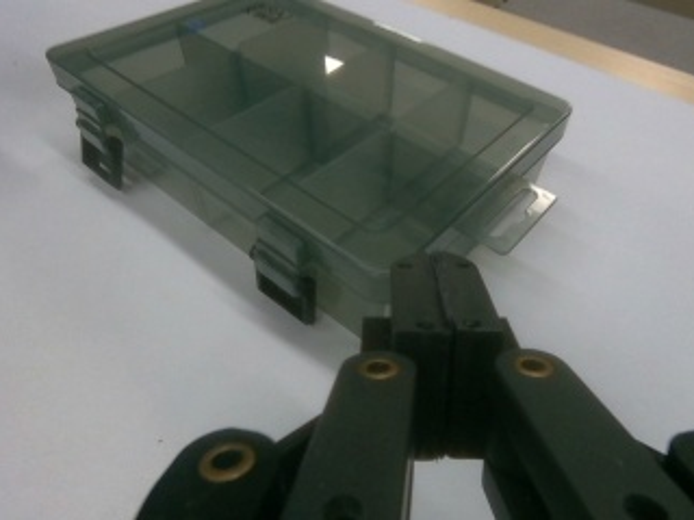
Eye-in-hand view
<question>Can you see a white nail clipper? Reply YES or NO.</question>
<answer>NO</answer>
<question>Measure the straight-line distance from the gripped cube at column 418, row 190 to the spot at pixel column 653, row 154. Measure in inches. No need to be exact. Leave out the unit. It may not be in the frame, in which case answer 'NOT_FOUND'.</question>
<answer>NOT_FOUND</answer>
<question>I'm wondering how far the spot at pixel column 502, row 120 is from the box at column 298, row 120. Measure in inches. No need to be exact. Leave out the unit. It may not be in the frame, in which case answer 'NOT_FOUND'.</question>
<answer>4</answer>
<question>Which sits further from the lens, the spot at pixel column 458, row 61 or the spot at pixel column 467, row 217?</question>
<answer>spot at pixel column 458, row 61</answer>
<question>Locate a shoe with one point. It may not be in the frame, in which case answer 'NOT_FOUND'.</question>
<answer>NOT_FOUND</answer>
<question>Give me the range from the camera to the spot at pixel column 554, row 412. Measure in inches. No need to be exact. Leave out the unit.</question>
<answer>2</answer>
